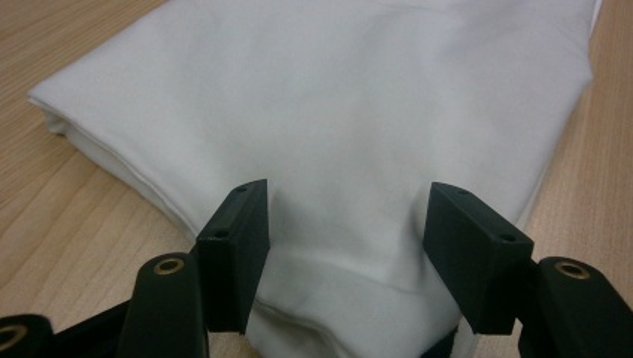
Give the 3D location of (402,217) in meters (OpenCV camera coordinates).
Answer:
(0.026, 0.011, 0.097)

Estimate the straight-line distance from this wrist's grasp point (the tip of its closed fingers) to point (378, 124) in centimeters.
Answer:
3.1

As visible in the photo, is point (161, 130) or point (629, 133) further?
point (629, 133)

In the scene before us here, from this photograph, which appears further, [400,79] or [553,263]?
[400,79]

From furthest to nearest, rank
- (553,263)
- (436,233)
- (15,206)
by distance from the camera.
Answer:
(15,206)
(436,233)
(553,263)

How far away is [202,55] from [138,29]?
38 millimetres

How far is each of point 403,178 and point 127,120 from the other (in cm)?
10.1

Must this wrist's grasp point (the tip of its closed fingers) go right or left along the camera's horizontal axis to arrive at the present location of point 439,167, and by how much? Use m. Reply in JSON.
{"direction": "right", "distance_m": 0.031}

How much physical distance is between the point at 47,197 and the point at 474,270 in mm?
142

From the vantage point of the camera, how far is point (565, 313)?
5.1 cm

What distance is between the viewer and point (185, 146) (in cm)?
11.3

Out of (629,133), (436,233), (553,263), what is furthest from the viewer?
(629,133)

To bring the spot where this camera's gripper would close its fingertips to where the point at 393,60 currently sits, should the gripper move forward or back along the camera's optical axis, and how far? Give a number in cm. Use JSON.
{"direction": "forward", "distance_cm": 2.9}

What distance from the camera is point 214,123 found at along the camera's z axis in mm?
120

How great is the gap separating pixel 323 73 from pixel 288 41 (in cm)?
2.8

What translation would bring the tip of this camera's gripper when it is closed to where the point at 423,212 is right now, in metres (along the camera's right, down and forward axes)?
(0.023, 0.002, -0.016)

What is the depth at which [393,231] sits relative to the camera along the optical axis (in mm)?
94

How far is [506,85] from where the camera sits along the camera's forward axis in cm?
13.7

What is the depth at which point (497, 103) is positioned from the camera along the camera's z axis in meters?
0.130

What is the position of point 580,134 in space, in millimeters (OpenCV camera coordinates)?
(112, -19, 137)

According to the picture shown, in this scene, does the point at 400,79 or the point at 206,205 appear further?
the point at 400,79

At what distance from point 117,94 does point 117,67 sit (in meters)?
0.016

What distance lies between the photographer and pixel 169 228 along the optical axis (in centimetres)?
10.4

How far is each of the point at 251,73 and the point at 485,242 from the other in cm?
10.9

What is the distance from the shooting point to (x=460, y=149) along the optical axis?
0.113 meters

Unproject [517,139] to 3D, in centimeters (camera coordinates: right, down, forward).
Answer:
(7.4, -1.5, 11.8)

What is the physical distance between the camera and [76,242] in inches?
4.30
